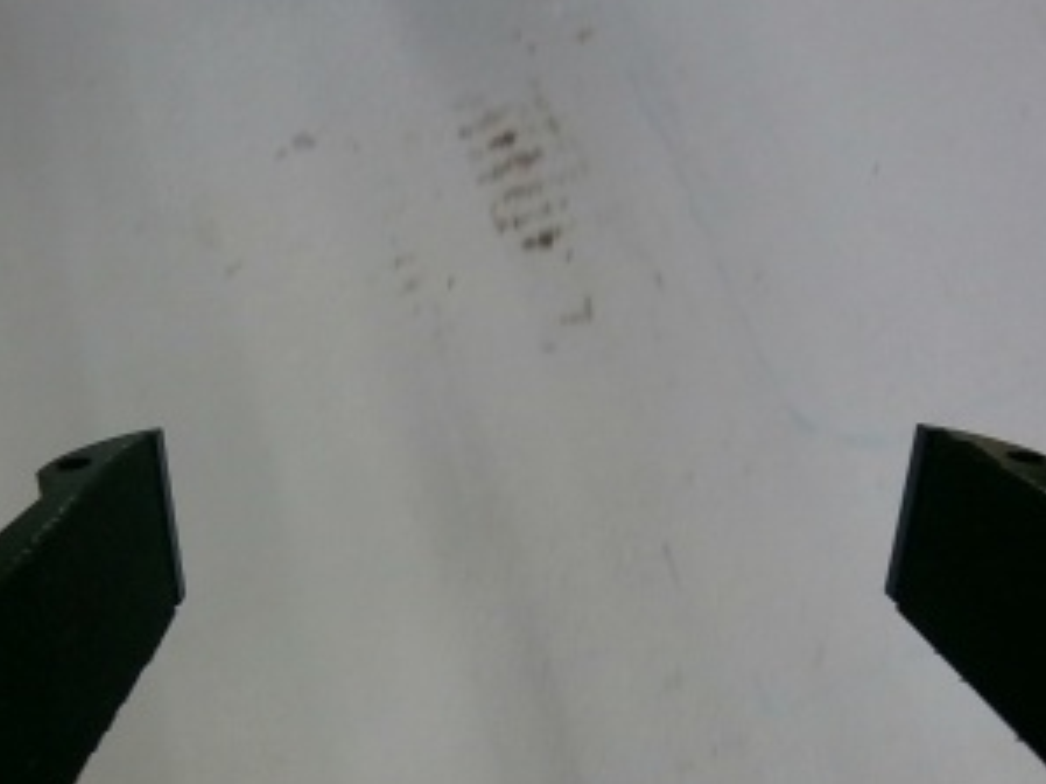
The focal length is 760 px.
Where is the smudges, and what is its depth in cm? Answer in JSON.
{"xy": [523, 190], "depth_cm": 30.0}
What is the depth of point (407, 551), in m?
0.269
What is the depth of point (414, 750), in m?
0.255
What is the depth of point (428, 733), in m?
0.257
